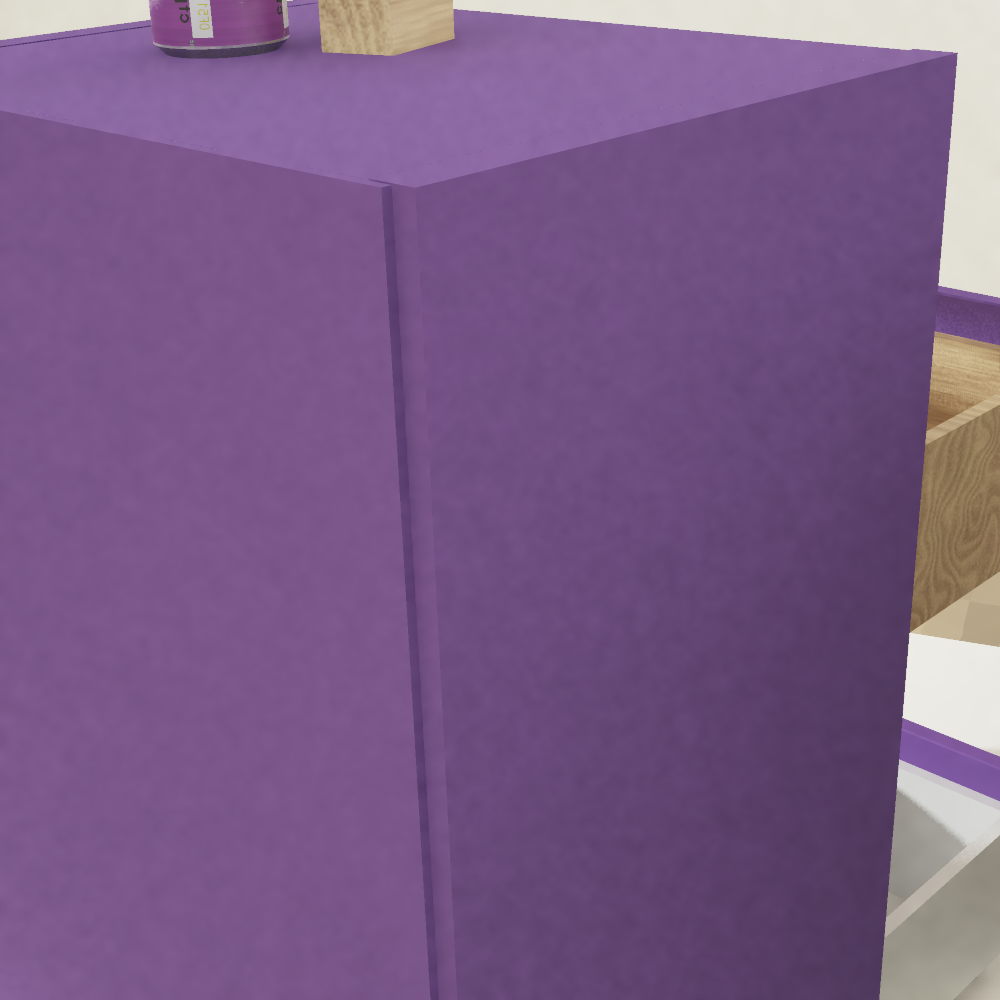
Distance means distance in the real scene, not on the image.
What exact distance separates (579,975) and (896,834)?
453 mm

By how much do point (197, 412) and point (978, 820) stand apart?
1.918 ft

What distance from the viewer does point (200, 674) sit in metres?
0.54

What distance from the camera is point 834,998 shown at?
0.70 metres

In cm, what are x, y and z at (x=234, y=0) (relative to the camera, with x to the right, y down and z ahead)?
(-10.0, -18.8, 60.0)

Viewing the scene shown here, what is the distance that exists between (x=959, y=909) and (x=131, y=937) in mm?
446

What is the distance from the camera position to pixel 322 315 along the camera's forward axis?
433 millimetres

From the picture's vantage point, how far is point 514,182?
1.381ft

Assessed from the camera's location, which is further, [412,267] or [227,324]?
[227,324]

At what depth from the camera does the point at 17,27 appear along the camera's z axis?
402.1 centimetres

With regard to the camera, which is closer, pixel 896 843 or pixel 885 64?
pixel 885 64

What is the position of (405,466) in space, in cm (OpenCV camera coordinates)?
(-2.6, -0.9, 43.2)

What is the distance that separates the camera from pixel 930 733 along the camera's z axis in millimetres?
924

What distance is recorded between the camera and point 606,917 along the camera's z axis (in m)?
0.55

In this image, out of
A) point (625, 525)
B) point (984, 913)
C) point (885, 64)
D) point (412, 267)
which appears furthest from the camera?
point (984, 913)

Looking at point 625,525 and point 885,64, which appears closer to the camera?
point 625,525

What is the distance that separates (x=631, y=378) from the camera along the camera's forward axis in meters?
0.48

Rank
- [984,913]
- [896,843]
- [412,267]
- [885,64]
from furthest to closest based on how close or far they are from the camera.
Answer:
[896,843] > [984,913] > [885,64] > [412,267]

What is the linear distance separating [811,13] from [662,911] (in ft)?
8.61

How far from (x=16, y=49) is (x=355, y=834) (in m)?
0.36

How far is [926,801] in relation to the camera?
92.3 cm

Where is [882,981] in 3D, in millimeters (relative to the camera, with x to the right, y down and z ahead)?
(193, 243, 806)

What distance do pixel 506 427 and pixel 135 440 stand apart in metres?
0.14
